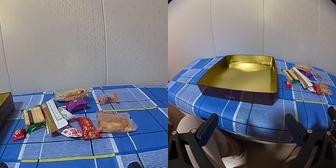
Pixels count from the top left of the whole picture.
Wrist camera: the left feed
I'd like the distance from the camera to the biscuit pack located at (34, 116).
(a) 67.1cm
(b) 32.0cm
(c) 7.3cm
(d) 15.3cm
b
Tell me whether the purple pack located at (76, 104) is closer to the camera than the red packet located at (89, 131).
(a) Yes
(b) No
b
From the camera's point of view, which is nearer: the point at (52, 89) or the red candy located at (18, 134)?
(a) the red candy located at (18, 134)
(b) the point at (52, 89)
a
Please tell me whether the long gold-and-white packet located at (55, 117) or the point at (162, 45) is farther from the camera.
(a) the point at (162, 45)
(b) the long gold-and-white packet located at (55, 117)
a
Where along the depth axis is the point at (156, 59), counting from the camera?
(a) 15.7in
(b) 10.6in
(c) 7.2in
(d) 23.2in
d
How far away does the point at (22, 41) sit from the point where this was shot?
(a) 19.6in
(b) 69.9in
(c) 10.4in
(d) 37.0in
a
